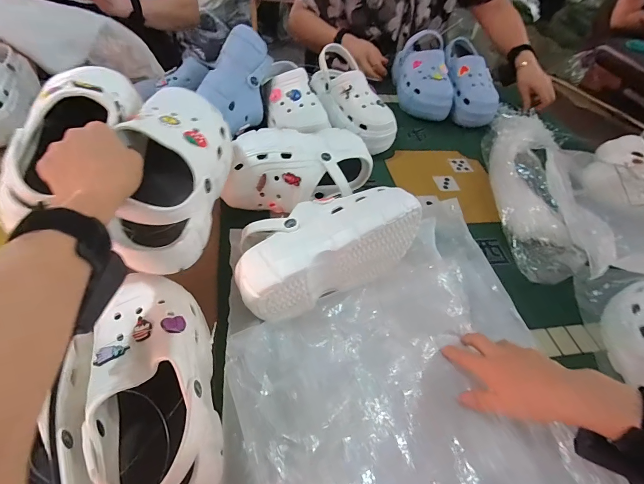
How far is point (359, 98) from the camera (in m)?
0.646
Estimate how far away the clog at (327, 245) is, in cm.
44.5
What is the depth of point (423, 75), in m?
0.775
